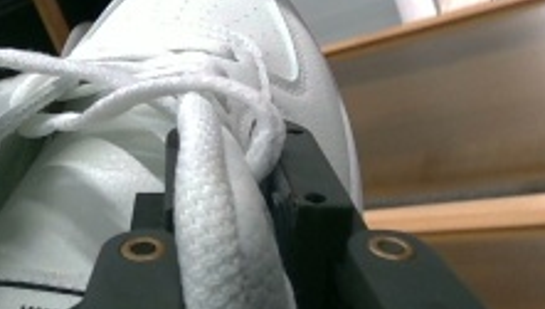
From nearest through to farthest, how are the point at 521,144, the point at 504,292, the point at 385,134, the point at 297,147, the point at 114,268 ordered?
the point at 114,268
the point at 297,147
the point at 521,144
the point at 385,134
the point at 504,292

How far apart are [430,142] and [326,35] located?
1699mm

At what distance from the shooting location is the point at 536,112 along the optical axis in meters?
0.25

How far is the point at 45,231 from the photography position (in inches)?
5.06

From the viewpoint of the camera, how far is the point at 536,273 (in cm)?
42.4

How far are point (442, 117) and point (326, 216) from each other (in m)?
0.21

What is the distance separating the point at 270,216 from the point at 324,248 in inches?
0.47

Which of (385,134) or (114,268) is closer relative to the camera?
(114,268)

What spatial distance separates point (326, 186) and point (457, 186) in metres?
0.15

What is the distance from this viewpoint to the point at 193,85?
0.12 m

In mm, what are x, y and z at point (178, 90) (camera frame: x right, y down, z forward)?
(-22, -15, 123)

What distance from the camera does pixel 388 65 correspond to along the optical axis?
14.58 inches

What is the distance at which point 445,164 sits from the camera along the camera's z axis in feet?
0.78

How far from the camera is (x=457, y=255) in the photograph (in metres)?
0.47

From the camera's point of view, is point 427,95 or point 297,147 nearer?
point 297,147

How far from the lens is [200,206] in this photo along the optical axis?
7.9 cm

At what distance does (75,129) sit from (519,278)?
0.38 meters

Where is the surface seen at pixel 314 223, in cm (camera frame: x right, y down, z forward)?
(0.6, 1.0, 8.2)

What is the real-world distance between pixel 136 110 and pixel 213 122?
47mm

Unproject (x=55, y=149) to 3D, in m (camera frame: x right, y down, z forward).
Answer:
(-0.063, -0.001, 0.148)

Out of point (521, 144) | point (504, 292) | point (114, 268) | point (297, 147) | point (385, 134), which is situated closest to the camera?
point (114, 268)

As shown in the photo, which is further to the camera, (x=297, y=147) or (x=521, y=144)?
(x=521, y=144)

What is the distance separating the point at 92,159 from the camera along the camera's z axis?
0.14 meters
